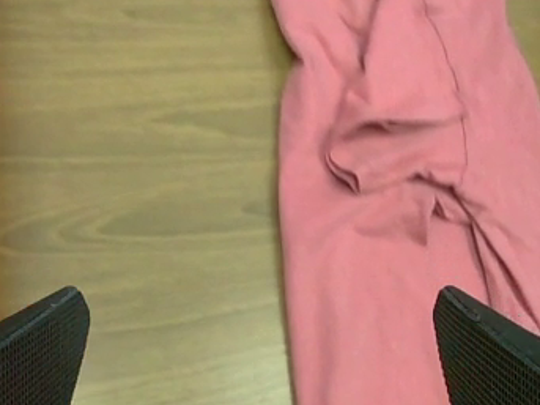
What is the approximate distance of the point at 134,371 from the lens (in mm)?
352

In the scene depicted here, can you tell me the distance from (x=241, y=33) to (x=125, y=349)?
258 mm

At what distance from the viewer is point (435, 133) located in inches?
19.10

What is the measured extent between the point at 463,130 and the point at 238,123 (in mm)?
186

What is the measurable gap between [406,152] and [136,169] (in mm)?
200

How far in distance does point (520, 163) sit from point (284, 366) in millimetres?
269

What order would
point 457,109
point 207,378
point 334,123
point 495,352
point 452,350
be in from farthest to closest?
point 457,109, point 334,123, point 207,378, point 452,350, point 495,352

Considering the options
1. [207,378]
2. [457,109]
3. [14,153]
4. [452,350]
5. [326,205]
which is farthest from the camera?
[457,109]

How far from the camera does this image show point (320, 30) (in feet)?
1.602

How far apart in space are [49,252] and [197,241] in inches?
3.54

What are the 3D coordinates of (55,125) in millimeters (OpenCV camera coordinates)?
(-139, -50, 404)

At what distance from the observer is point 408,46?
0.511m

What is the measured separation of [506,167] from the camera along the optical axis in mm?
497

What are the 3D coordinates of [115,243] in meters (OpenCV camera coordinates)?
(-0.095, 0.025, 0.382)

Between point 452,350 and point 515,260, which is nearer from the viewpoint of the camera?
point 452,350

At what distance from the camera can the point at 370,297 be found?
0.413 metres

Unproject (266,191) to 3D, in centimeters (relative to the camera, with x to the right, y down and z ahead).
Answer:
(-0.2, -0.7, 43.0)

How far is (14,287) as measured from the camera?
353 millimetres

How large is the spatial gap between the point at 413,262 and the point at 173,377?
186mm

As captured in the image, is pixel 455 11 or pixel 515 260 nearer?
pixel 515 260

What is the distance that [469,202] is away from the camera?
0.467m

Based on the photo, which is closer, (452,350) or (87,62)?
(452,350)

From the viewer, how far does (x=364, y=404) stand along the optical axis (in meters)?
0.380
